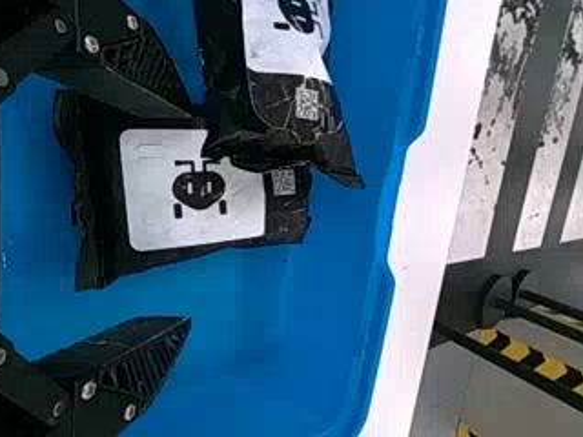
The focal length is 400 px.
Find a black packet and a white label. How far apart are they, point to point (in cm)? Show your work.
Black packet: at (92, 124), depth ≈ 17.2 cm
White label: at (204, 219), depth ≈ 20.1 cm
Offset in the image plane ≈ 5.9 cm
Depth offset = 20.1 − 17.2 = 2.9 cm
Distance = √(offset in the image plane² + depth offset²) = √(5.9² + 2.9²) = 6.6 cm
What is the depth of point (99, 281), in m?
0.190
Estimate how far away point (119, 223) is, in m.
0.178
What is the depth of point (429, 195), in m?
0.364
